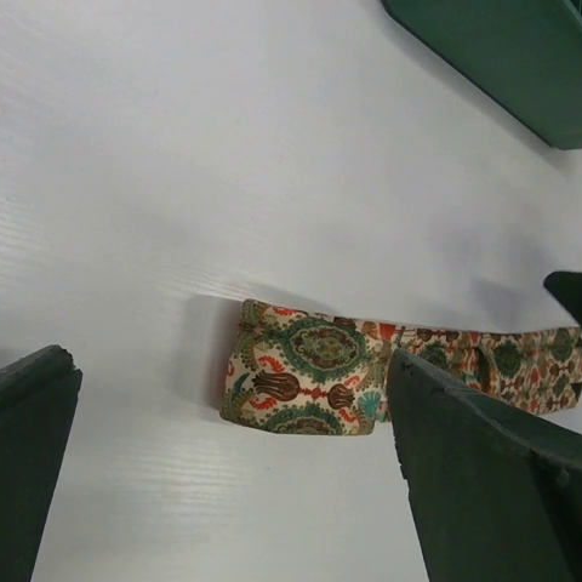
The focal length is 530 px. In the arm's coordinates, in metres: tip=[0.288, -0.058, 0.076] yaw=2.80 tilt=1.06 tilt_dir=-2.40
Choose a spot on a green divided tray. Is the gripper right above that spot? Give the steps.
Green divided tray: pixel (523, 45)
Spot straight below the gripper: (121, 338)
Error right in the picture ~ 0.225 m
Error up in the picture ~ 0.163 m
Picture right, in the arm's axes = (cos(yaw), sin(yaw)) = (cos(2.80), sin(2.80)) = (-0.942, 0.335)
Picture up, in the arm's axes = (-sin(yaw), cos(yaw)) = (-0.335, -0.942)
Move = error right * picture right + error up * picture up = 0.225 * (-0.942, 0.335) + 0.163 * (-0.335, -0.942) = (-0.267, -0.078) m
Target = tip + move = (0.288, -0.058) + (-0.267, -0.078) = (0.021, -0.136) m
Distance to move = sqrt((-0.267)**2 + (-0.078)**2) = 0.278 m
Lined up (within 0.02 m)? 0.278 >= 0.02, so no
